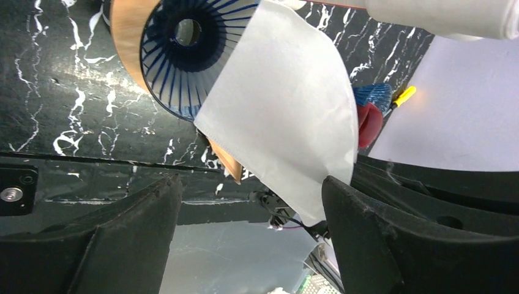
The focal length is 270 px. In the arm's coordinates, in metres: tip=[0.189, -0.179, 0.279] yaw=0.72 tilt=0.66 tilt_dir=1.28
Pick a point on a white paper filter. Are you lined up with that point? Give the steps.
White paper filter: at (276, 116)
Going straight down, the gripper lands at: (138, 72)
Gap right in the picture ≈ 0.022 m
Gap up in the picture ≈ 0.033 m (measured in the arm's xy plane; from this camera angle, the point appears below the landing spot)
Picture right, in the arm's axes = (cos(yaw), sin(yaw)) = (cos(0.72), sin(0.72)) = (0.752, 0.659)
Picture up, in the arm's axes = (-sin(yaw), cos(yaw)) = (-0.659, 0.752)
Move = gap right × picture right + gap up × picture up = 0.022 × (0.752, 0.659) + 0.033 × (-0.659, 0.752) = (-0.005, 0.039) m
New position = tip + move = (0.189, -0.179) + (-0.005, 0.039) = (0.184, -0.140) m
Length of the move = √((-0.005)² + 0.039²) = 0.039 m
Lined up (within 0.02 m)? 0.039 ≥ 0.02, so no
